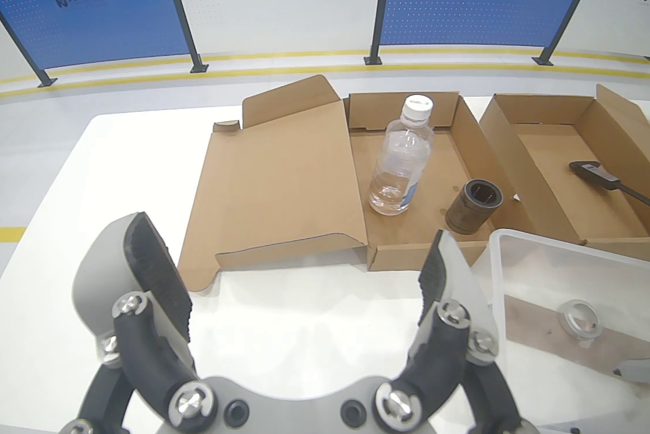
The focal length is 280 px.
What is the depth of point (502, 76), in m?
2.052
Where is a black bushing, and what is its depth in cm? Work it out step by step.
Location: (475, 206)
Edges: (458, 194), (487, 220)
Span in the image = √((487 - 458)² + (220 - 194)²) = 39 px
Real span ≈ 5.1 cm
Distance = focal length · real span / span in the image = 280 · 5.1 / 39 = 36.6 cm
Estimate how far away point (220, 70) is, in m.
2.268
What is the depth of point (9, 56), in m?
2.301
